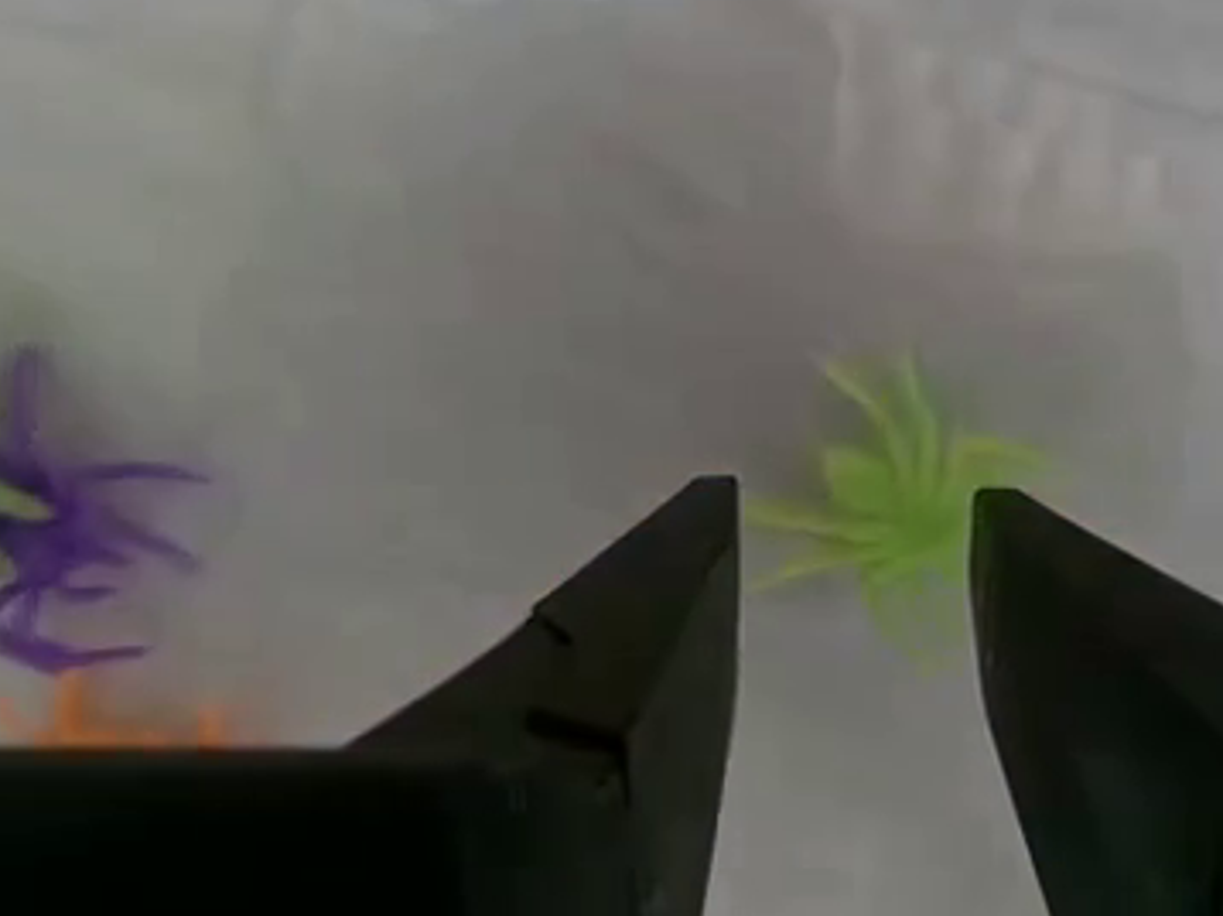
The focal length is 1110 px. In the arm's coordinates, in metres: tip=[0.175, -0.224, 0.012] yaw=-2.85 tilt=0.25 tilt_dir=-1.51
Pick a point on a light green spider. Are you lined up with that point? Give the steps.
Light green spider: at (889, 493)
Going straight down, the gripper lands at: (865, 513)
Error right in the picture ≈ 0.003 m
Error up in the picture ≈ 0.002 m
Picture right, in the arm's axes = (cos(yaw), sin(yaw)) = (cos(-2.85), sin(-2.85)) = (-0.958, -0.287)
Picture up, in the arm's axes = (-sin(yaw), cos(yaw)) = (0.287, -0.958)
Move = error right × picture right + error up × picture up = 0.003 × (-0.958, -0.287) + 0.002 × (0.287, -0.958) = (-0.002, -0.003) m
Target = tip + move = (0.175, -0.224) + (-0.002, -0.003) = (0.173, -0.227) m
Length of the move = √((-0.002)² + (-0.003)²) = 0.004 m
Lined up (within 0.02 m)? 0.004 < 0.02, so yes
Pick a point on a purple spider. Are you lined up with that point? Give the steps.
Purple spider: at (39, 534)
Going straight down, the gripper lands at: (865, 513)
Error right in the picture ≈ -0.081 m
Error up in the picture ≈ 0.000 m
Picture right, in the arm's axes = (cos(yaw), sin(yaw)) = (cos(-2.85), sin(-2.85)) = (-0.958, -0.287)
Picture up, in the arm's axes = (-sin(yaw), cos(yaw)) = (0.287, -0.958)
Move = error right × picture right + error up × picture up = -0.081 × (-0.958, -0.287) + 0.000 × (0.287, -0.958) = (0.078, 0.023) m
Target = tip + move = (0.175, -0.224) + (0.078, 0.023) = (0.253, -0.201) m
Length of the move = √(0.078² + 0.023²) = 0.081 m
Lined up (within 0.02 m)? 0.081 ≥ 0.02, so no
